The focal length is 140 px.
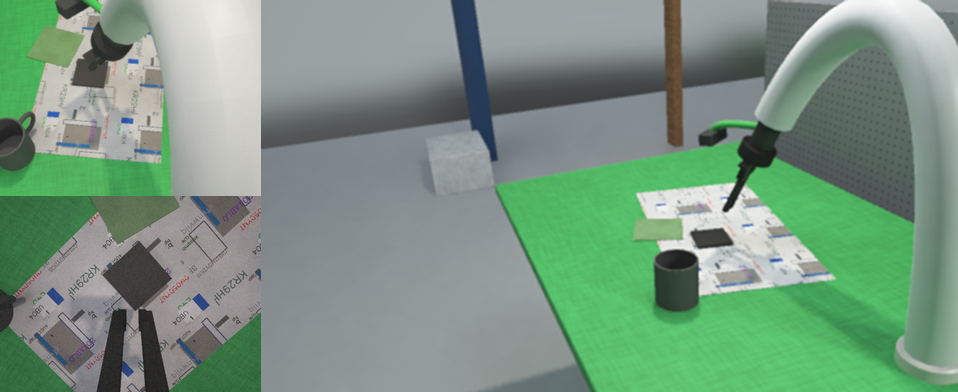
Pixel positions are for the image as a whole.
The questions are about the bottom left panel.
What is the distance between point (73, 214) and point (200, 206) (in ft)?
0.627

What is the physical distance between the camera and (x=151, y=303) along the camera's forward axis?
0.219 metres

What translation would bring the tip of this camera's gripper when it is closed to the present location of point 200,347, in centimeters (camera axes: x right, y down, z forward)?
(11.2, 6.6, 8.8)

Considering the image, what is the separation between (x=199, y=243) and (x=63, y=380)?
31.2 cm

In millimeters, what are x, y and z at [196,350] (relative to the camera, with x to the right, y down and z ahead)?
(107, 91, 224)

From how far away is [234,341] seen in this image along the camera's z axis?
22.5cm

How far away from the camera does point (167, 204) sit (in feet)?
0.672

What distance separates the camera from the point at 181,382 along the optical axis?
230 millimetres

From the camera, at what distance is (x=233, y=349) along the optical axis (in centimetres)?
22.6

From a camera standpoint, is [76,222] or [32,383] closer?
[76,222]

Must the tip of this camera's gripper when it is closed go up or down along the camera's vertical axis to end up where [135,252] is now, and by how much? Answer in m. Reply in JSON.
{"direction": "up", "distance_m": 0.081}

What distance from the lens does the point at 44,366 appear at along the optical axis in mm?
229

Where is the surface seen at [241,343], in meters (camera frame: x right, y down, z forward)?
(0.181, 0.081, 0.225)

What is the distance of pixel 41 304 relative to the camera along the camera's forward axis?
220 mm

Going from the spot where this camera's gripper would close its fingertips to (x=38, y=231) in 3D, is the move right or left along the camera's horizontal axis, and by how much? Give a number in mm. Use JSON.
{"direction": "left", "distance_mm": 143}

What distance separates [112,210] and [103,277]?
3.86 inches

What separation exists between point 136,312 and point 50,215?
7.83 inches

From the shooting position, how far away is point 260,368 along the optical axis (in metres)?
0.228

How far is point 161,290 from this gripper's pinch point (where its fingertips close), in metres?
0.097

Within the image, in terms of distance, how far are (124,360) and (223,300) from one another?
185 millimetres

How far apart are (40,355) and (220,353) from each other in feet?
0.961

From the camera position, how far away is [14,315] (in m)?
0.221

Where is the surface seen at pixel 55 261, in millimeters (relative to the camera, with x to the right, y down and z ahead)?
(-115, -51, 214)
